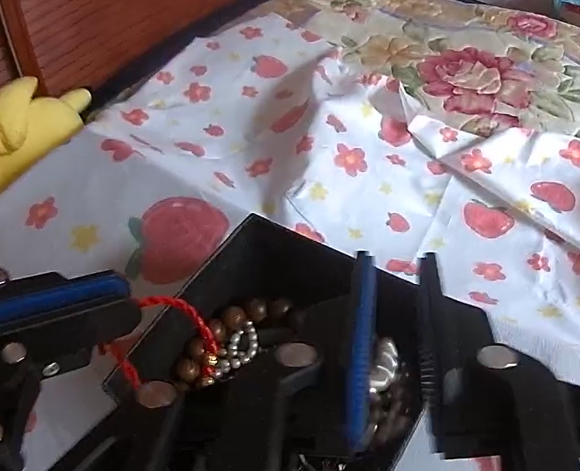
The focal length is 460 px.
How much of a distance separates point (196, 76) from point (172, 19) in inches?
12.59

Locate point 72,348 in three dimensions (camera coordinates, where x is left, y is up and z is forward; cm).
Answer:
(7.1, -3.8, 13.2)

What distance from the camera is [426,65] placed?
3.070ft

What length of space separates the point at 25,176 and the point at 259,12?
33.49 inches

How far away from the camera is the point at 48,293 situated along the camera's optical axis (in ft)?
0.451

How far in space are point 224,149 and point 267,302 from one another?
50.8 centimetres

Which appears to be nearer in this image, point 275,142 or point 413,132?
point 275,142

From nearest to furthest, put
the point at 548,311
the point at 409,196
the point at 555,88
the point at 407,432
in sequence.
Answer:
1. the point at 407,432
2. the point at 548,311
3. the point at 409,196
4. the point at 555,88

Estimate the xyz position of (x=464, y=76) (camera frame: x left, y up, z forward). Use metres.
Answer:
(-0.379, 0.347, 0.903)

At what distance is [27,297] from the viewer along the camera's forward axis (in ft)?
0.436

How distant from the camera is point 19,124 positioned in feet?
1.838

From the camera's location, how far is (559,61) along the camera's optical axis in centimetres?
90.0

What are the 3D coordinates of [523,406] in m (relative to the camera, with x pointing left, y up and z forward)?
(-0.036, -0.030, 0.064)

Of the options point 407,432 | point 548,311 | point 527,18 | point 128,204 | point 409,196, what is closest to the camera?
point 407,432

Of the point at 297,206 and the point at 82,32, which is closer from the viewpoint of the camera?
the point at 297,206

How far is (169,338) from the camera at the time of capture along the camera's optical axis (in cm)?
22.8

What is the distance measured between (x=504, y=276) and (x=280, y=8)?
2.916ft

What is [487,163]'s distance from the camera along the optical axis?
0.699m

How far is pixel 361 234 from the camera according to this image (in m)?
0.594

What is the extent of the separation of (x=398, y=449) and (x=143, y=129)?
0.645 metres

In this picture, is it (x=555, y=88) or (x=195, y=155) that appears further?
(x=555, y=88)

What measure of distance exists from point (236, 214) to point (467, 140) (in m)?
0.563

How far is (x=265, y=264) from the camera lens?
264 millimetres
